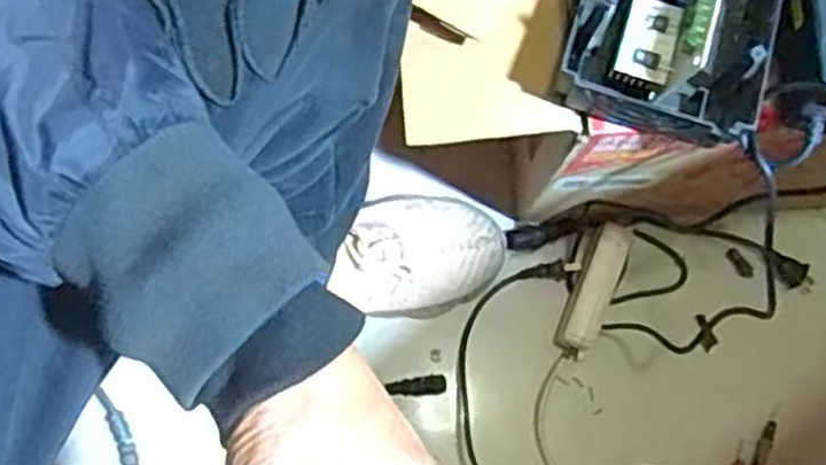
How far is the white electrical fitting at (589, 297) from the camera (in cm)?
79.0
